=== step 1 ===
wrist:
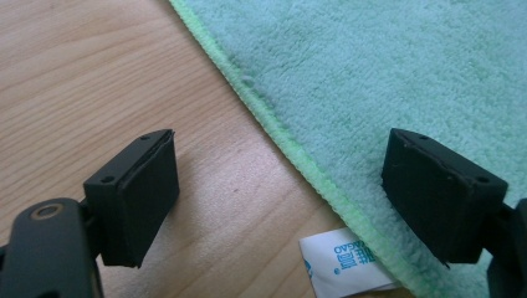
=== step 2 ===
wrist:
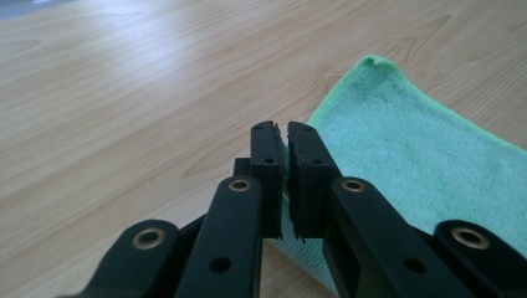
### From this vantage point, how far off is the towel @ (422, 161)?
18.6 centimeters

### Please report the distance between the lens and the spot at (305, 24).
25.9 centimeters

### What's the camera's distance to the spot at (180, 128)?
18.4 centimeters

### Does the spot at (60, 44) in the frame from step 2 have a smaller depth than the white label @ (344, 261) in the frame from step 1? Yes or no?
no

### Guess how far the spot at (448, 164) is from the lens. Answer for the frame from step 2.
18.7 centimeters

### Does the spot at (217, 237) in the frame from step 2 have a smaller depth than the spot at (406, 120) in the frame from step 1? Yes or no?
yes

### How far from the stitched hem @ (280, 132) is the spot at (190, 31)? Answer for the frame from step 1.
6.8 centimeters

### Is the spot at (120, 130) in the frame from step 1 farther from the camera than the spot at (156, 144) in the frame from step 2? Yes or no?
no

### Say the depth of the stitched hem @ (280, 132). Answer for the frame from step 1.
10.8 centimeters

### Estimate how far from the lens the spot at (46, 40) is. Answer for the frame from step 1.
12.5 centimeters

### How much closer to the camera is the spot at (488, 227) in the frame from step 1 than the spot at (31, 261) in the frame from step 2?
7.4 centimeters

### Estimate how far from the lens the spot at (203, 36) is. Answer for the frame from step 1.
12.7 centimeters

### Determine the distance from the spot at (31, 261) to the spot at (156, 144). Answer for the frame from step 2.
8.6 centimeters

